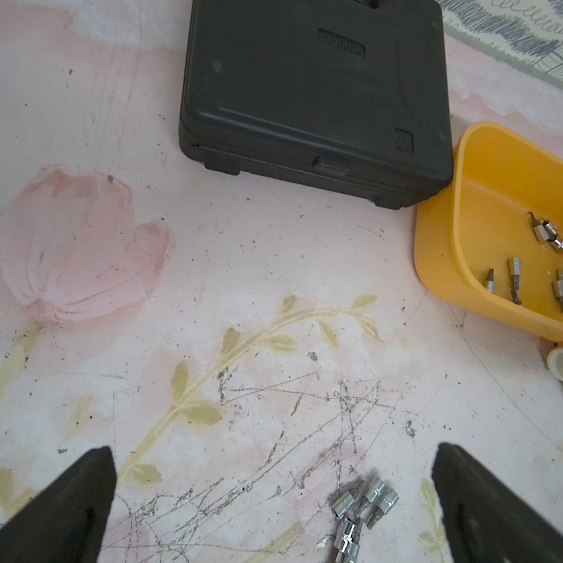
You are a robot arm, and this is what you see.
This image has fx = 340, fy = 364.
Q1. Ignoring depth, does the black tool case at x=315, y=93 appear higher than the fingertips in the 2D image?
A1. yes

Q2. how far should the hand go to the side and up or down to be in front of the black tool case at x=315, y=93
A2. 3.2 cm right; 8.6 cm up

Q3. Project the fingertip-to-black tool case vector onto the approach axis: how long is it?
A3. 22.3 cm

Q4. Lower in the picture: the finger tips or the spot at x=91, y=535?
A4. the spot at x=91, y=535

